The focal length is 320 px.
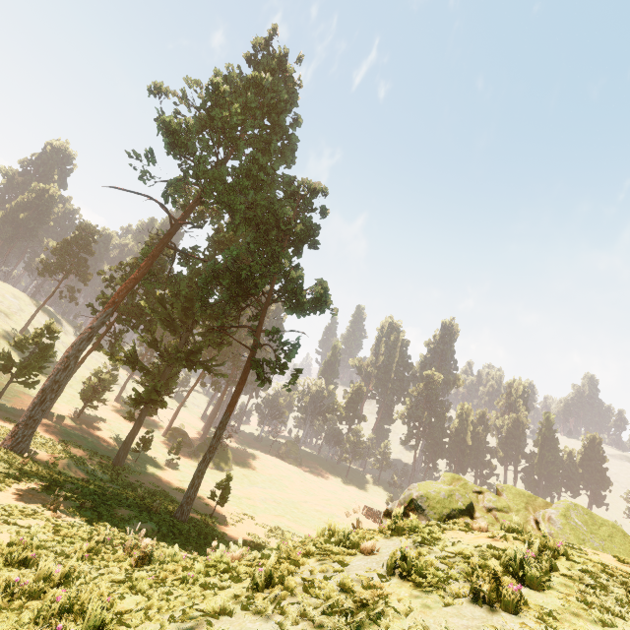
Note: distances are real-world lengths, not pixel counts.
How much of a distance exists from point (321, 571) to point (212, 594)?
5.85 feet

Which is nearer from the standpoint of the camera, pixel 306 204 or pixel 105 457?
pixel 306 204

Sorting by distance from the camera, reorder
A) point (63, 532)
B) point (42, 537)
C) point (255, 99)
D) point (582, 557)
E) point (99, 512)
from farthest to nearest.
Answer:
1. point (255, 99)
2. point (99, 512)
3. point (63, 532)
4. point (42, 537)
5. point (582, 557)

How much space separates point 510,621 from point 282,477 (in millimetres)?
64005

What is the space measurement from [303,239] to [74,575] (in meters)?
25.2

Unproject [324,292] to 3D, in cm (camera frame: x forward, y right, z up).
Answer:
(2473, 73, 174)

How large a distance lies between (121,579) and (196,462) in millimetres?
49035

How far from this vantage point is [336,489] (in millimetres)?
71500

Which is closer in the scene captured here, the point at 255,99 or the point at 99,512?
the point at 99,512

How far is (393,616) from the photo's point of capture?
3.89 metres

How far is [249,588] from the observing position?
202 inches

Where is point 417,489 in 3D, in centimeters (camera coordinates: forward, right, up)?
(973, 318, -540)

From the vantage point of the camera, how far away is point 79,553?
301 inches

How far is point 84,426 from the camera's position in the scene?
37.9 metres

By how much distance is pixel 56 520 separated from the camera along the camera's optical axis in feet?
40.1

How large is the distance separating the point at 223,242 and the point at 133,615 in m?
36.8

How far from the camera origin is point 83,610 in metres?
4.30

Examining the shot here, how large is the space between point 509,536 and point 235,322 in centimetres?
3281

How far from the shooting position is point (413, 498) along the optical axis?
31.1ft

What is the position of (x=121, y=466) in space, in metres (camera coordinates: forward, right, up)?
(30.52, -18.74, -14.64)

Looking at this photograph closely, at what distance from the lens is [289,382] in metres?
21.4

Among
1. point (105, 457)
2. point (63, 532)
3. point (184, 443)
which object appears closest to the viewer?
point (63, 532)

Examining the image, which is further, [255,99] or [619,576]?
[255,99]
